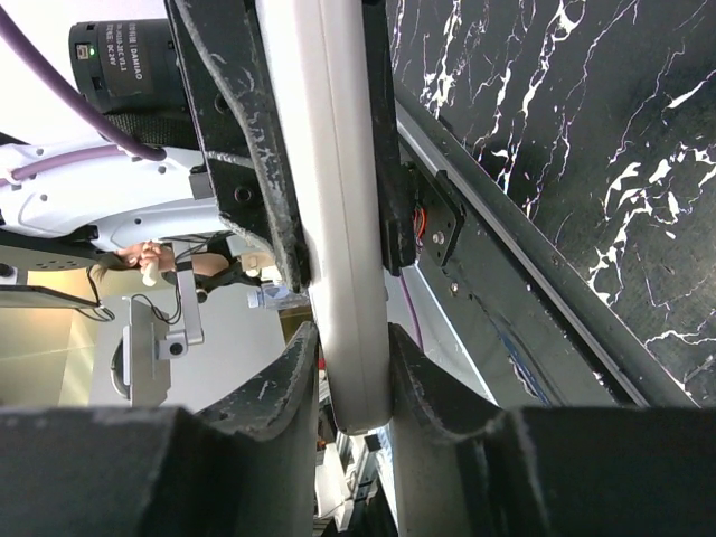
Is the point at (459, 305) nearer the camera than the point at (509, 251) is? Return a boolean.
false
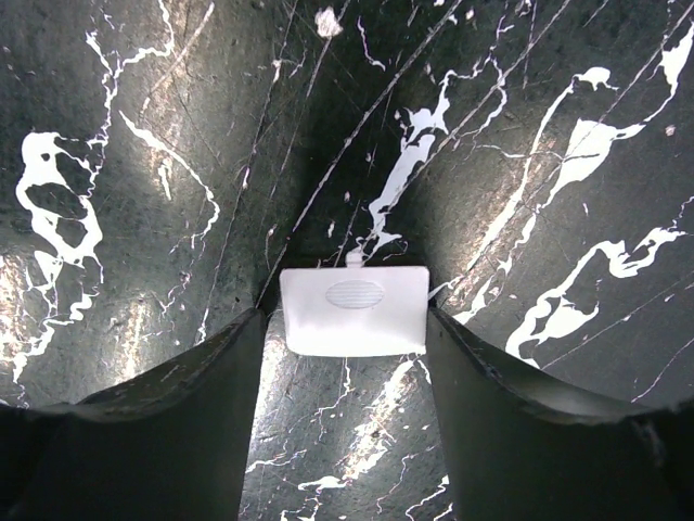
Is the point at (360, 389) nearer the camera than the point at (188, 385) is? Return a boolean.
false
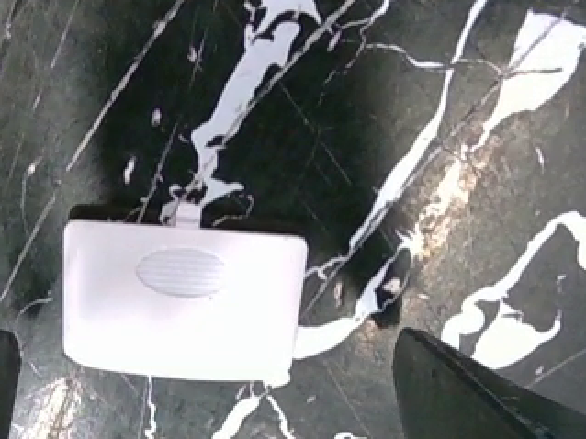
Is the point at (101, 89) nearer the camera than the point at (416, 280) is? Return a boolean.
true
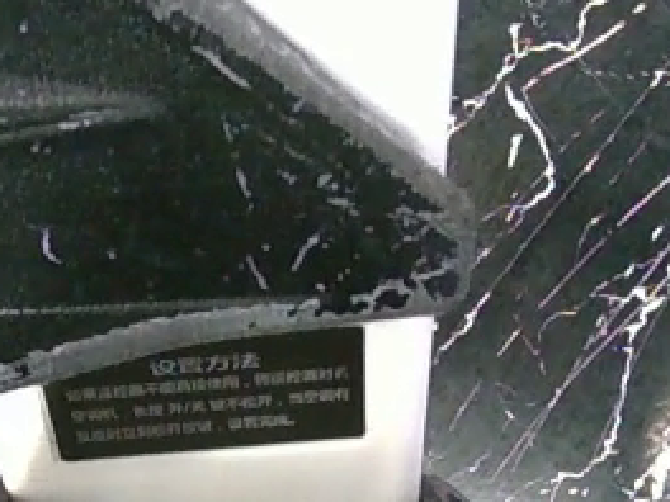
Is the point at (115, 150) nearer the camera than the point at (366, 465) is? Return a boolean.
true
